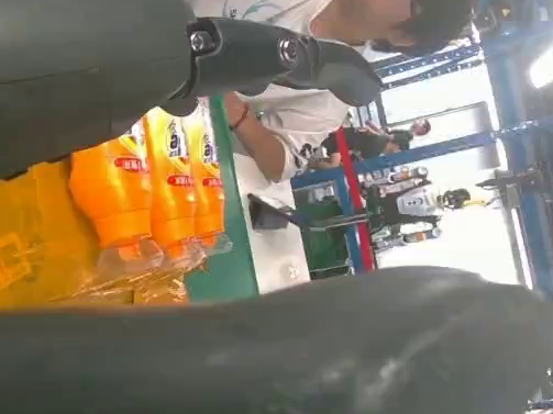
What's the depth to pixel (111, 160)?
40.6 cm
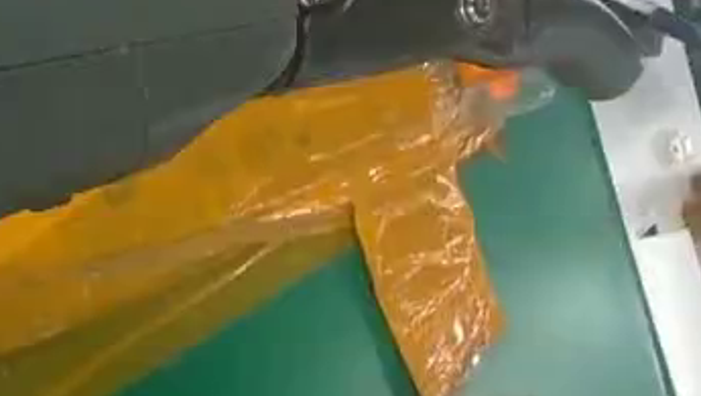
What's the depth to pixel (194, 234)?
35.9 cm
